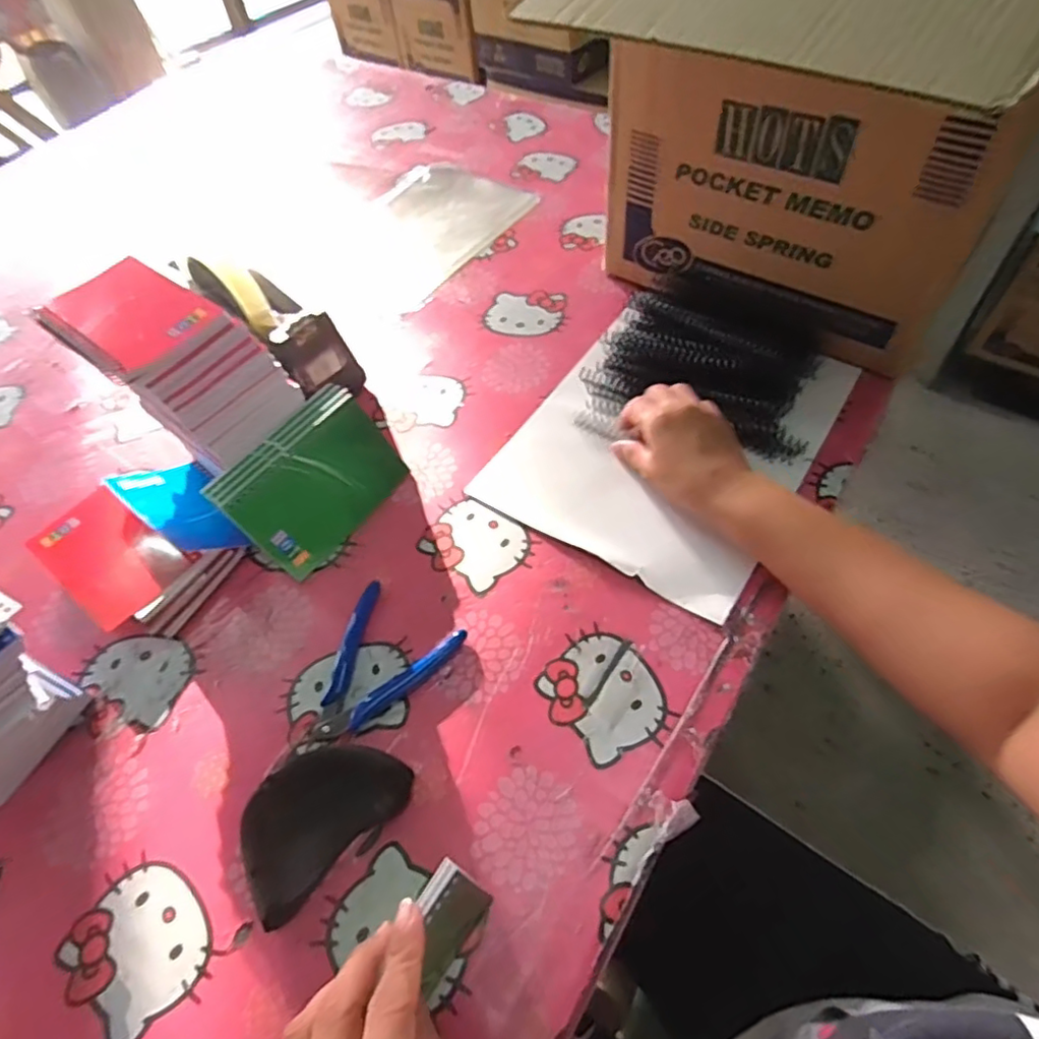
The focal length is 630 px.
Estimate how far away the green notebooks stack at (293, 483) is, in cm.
49.7
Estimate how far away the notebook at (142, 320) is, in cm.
45.4
